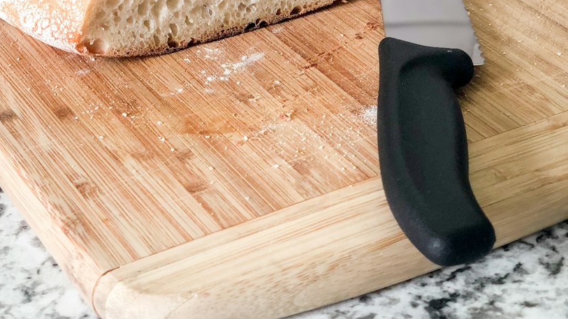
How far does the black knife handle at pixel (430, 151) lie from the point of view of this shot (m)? 0.583 m
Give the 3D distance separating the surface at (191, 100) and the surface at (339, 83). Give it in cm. 6.6 cm
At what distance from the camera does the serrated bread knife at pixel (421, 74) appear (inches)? 24.9 in
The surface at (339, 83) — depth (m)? 0.668 m
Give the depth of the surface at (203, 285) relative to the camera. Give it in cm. 56.0 cm
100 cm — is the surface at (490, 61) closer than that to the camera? Yes
